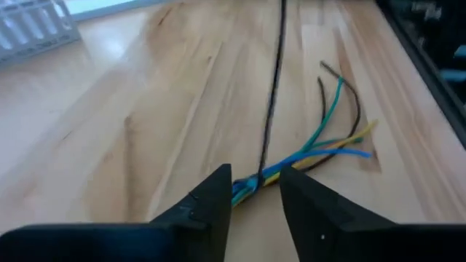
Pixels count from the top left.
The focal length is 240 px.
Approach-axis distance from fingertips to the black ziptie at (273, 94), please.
11 cm.
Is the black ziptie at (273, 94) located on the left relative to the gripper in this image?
No.
